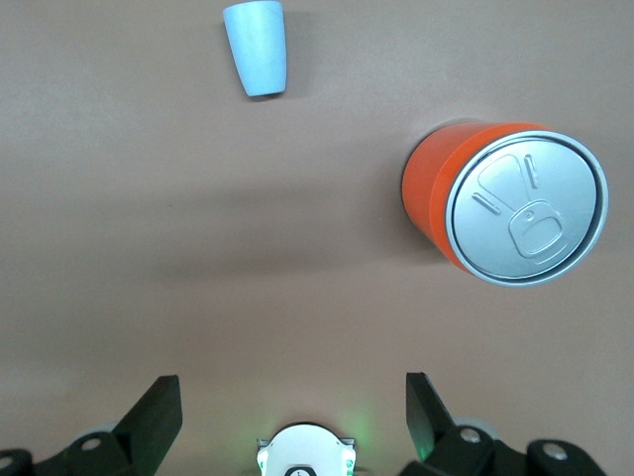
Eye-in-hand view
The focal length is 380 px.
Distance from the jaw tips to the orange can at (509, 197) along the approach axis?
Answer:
23.4 centimetres.
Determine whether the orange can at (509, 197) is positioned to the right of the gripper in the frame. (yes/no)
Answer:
Yes.
